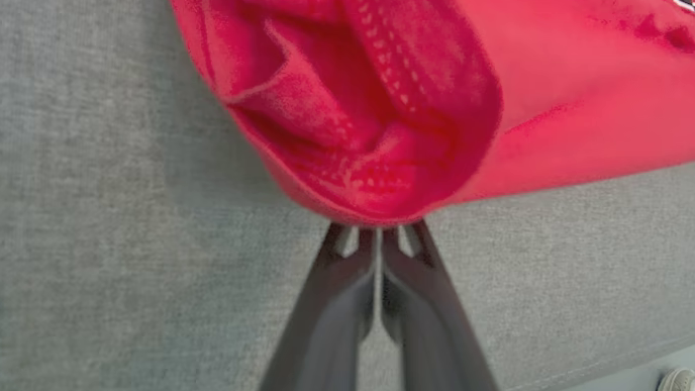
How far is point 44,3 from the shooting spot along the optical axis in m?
0.10

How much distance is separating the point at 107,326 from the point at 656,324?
0.889ft

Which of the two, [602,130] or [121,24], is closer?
[121,24]

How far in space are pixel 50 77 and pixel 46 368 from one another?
61mm

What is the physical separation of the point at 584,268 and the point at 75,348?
0.20 m

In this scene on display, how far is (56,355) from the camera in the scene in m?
0.11

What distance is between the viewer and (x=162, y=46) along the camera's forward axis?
0.364 feet

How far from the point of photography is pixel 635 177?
0.762ft

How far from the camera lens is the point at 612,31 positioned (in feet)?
0.65

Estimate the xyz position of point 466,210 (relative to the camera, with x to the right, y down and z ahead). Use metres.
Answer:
(0.041, 0.005, 0.169)

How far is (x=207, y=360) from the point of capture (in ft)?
0.41

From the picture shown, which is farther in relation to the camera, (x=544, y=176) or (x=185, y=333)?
(x=544, y=176)

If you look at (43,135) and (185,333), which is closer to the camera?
(43,135)

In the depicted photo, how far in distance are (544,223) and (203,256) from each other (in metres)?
0.13

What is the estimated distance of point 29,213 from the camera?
10.0 centimetres

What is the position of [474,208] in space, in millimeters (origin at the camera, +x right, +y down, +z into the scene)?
(45, 4, 170)

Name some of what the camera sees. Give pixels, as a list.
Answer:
- bunched red hem (369, 122)

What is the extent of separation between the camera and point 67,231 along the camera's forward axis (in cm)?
10.4
